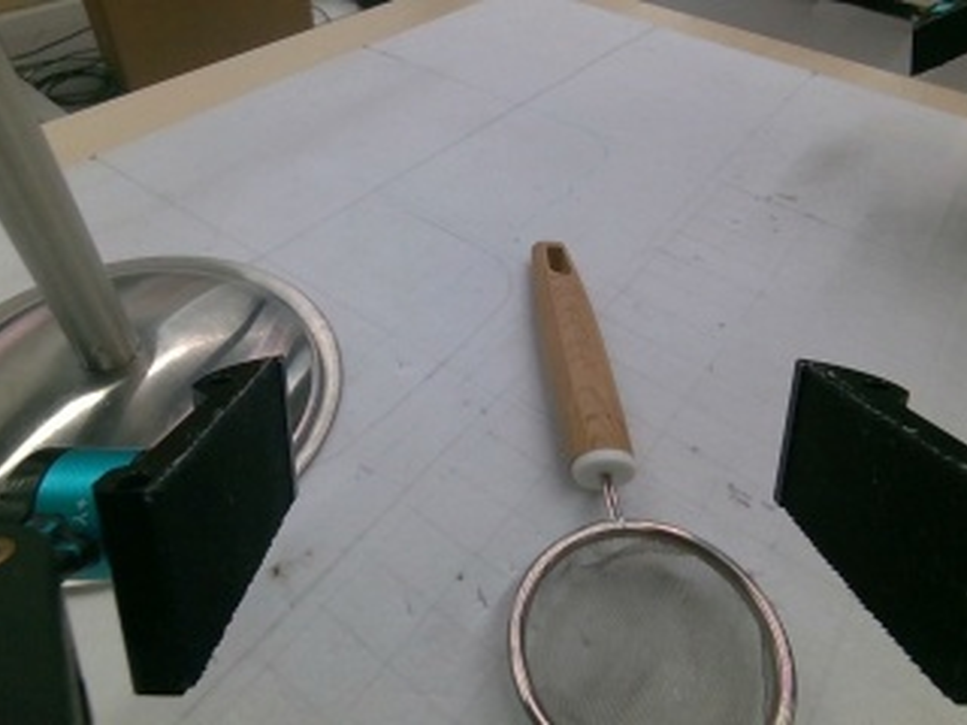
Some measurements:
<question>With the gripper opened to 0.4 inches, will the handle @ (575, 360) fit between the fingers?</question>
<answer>No.</answer>
